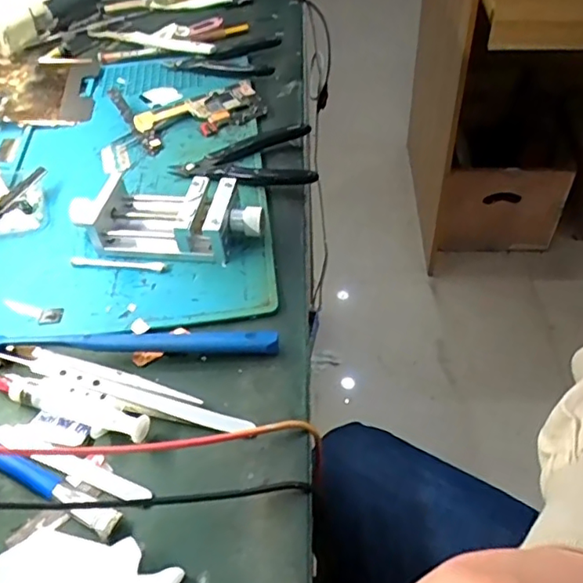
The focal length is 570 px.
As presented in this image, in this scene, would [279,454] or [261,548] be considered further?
[279,454]

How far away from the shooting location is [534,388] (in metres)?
1.171

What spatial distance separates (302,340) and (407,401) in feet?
2.944

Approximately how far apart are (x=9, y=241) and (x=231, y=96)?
9.52 inches

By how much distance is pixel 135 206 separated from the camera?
17.07 inches

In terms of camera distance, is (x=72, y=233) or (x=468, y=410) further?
(x=468, y=410)

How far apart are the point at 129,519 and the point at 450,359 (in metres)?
1.078

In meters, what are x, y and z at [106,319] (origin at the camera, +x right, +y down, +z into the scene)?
(-0.120, 0.018, 0.371)

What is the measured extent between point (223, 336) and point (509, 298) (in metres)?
1.209

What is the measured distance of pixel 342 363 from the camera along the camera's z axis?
1257 millimetres

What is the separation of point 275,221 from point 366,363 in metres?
0.853

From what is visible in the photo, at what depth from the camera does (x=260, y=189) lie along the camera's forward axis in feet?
1.492

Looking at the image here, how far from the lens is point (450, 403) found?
3.863 feet

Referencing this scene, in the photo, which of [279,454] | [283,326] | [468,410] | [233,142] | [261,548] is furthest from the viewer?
[468,410]

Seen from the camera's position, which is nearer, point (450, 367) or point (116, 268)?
point (116, 268)

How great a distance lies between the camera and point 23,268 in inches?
15.98

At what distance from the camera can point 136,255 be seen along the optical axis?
0.404m

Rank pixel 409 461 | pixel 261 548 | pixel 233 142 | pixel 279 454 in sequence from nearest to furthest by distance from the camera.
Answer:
pixel 261 548, pixel 279 454, pixel 233 142, pixel 409 461

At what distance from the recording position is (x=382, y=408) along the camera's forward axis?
1214 mm

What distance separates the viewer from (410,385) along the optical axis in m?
1.195

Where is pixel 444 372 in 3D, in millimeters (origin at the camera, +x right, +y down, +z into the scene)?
(326, 173, 1217)

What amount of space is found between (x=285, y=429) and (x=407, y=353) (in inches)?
38.27

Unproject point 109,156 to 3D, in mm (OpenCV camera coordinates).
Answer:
(-158, -117, 499)
